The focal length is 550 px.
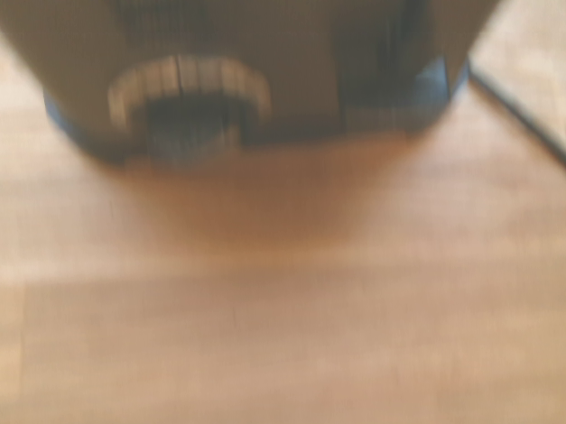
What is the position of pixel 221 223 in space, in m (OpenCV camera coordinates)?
(-0.028, 0.005, 0.249)

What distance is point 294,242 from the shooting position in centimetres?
24.7

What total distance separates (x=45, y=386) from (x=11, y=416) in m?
0.016

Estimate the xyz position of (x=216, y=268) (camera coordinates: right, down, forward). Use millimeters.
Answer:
(-29, 25, 240)

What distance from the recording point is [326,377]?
22.2 centimetres

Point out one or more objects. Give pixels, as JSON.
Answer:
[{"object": "knob", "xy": [188, 91]}]

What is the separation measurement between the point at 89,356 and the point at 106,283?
31 millimetres

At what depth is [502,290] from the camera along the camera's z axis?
0.794 ft

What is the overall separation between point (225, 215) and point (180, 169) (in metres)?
0.031

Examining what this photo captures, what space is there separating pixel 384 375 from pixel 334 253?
55 mm

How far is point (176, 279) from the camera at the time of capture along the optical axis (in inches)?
9.33

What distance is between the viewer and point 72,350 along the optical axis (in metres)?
0.223

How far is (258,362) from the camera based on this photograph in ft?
0.733

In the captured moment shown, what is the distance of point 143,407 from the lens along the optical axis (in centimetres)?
21.7

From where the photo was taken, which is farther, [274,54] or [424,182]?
[424,182]

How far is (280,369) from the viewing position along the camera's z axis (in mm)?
223
